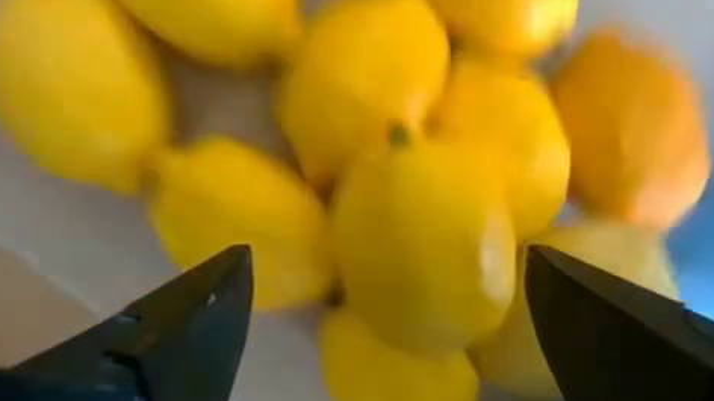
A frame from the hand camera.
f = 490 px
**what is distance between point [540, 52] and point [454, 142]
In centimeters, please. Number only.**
6

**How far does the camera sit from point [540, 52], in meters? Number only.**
0.17

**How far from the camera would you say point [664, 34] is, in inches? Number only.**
8

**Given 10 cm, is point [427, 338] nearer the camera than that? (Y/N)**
N

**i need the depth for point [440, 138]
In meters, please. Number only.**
0.16

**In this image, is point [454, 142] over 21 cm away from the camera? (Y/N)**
N

